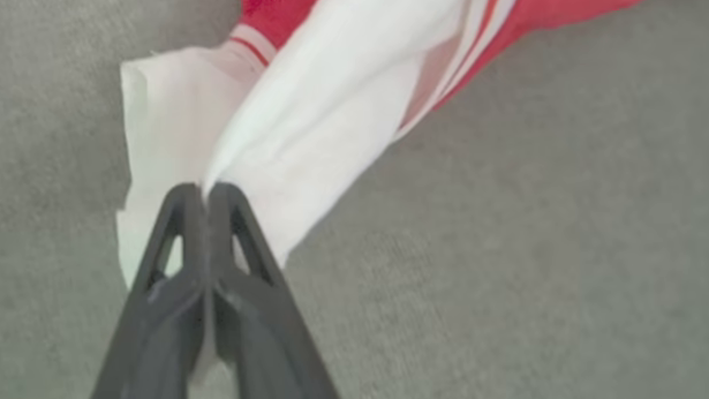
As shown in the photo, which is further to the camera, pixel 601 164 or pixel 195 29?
pixel 601 164

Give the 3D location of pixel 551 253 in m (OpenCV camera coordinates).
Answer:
(0.074, 0.020, 0.253)

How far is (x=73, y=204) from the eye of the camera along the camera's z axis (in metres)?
0.187

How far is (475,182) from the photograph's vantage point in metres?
0.244

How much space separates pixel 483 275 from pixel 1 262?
0.579ft

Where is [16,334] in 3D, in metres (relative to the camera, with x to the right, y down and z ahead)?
(-0.110, 0.047, 0.175)

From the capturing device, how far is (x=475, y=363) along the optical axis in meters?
0.234

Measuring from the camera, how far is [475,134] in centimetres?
24.7

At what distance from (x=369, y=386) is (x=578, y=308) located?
91 mm

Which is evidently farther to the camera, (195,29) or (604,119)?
(604,119)

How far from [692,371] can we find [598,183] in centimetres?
8.3

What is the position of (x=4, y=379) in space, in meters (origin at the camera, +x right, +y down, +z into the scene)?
(-0.112, 0.061, 0.172)

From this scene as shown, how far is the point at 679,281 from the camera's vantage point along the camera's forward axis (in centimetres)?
27.6

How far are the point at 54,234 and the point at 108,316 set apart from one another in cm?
3.4

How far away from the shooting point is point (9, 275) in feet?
0.580

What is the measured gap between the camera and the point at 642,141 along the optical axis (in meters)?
0.277

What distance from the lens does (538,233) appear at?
252 millimetres

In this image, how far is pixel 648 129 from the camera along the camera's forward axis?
0.279m

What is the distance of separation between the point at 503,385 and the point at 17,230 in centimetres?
18.5

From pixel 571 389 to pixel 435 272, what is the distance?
68 mm
